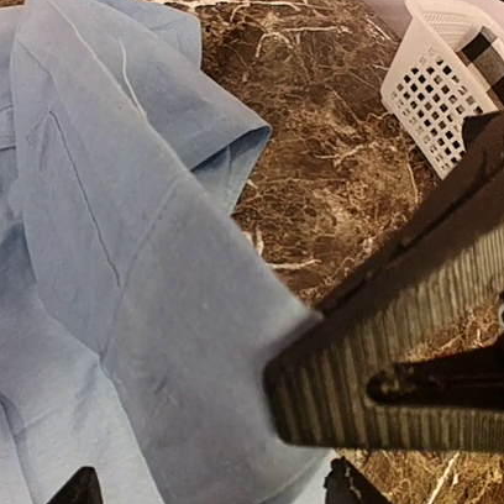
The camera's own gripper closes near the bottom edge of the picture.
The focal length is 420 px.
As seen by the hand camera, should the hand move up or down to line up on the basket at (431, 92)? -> up
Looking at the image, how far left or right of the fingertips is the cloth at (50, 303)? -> 79 mm left
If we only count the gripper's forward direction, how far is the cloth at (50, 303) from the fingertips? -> about 110 mm
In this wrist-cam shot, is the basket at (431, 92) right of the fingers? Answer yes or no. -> yes
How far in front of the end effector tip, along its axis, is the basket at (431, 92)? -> about 285 mm
